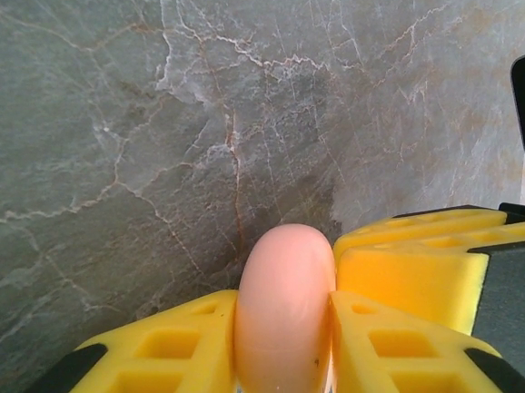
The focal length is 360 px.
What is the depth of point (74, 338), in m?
0.073
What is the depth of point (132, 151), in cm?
7.8
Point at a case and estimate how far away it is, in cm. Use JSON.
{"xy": [284, 266], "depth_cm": 8.2}
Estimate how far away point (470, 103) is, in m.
0.256
